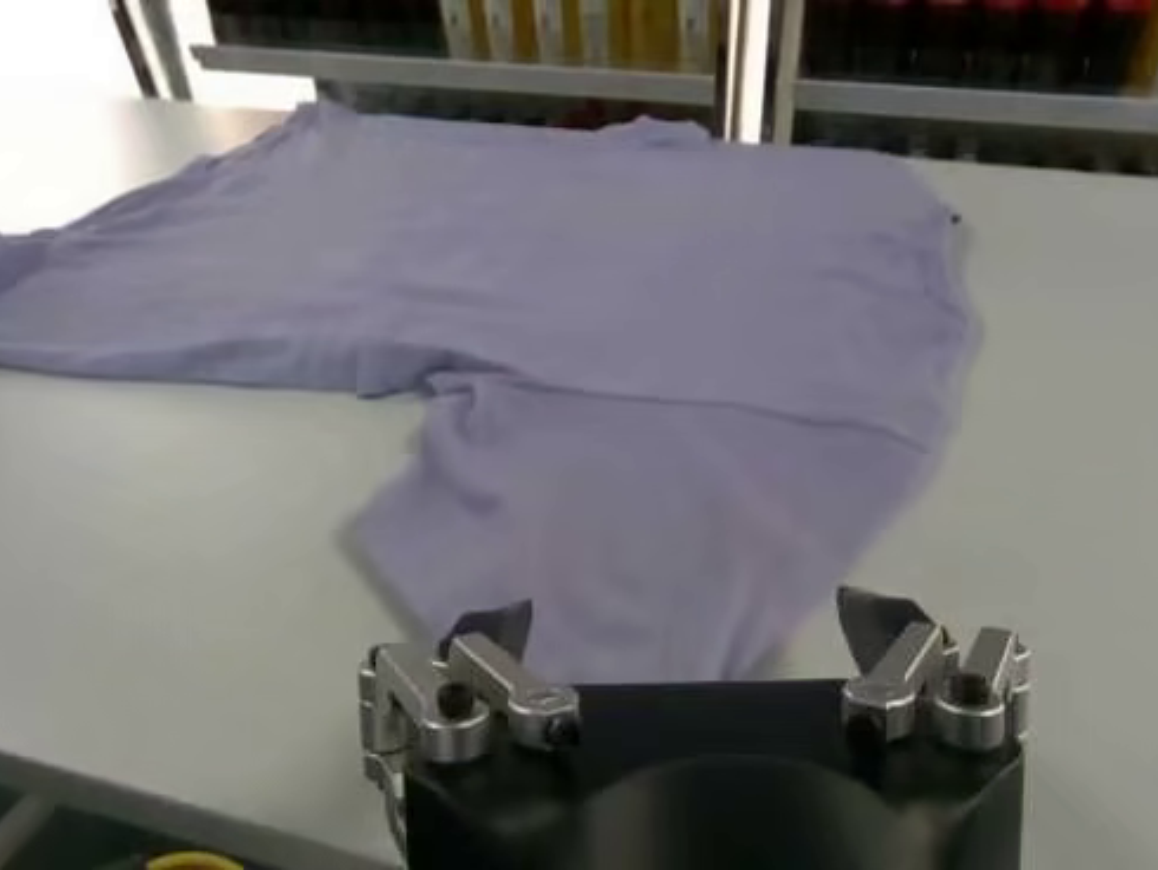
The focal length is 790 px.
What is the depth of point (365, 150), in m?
0.65
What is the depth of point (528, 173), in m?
0.60
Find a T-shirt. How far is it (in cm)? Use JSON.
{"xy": [591, 261], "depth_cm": 48.3}
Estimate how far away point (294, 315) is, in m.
0.42
